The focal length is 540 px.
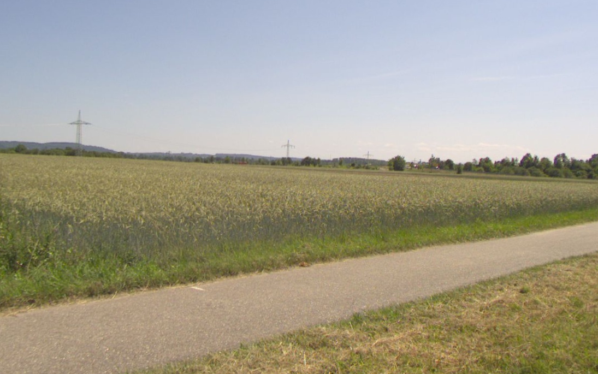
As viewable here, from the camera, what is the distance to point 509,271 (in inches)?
417

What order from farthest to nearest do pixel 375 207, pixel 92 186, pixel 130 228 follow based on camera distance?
pixel 92 186, pixel 375 207, pixel 130 228

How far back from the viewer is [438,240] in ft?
46.2

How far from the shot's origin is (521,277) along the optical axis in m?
9.39

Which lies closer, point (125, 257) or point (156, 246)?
point (125, 257)

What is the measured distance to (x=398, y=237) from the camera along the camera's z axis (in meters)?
13.5

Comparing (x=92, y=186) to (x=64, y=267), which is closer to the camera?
(x=64, y=267)

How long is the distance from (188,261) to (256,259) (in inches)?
49.6

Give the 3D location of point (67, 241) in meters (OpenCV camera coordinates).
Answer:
(-4.69, 1.07, 10.50)

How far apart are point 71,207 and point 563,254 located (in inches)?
452

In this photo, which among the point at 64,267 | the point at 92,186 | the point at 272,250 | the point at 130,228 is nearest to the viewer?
the point at 64,267

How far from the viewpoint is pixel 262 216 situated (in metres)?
12.6

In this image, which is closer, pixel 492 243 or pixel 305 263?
pixel 305 263

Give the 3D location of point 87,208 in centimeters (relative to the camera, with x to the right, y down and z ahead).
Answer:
(-498, 49, 1223)

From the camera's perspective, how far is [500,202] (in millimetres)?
22806

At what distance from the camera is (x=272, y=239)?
1148 cm

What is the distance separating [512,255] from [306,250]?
4739mm

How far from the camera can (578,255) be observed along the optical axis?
12094 millimetres

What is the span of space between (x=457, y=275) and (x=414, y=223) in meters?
5.96

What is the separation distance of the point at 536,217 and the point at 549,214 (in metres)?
2.51

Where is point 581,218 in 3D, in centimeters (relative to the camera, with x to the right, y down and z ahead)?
(1080, 114, 2271)

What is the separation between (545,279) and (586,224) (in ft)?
47.0

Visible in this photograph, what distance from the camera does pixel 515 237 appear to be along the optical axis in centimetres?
1631
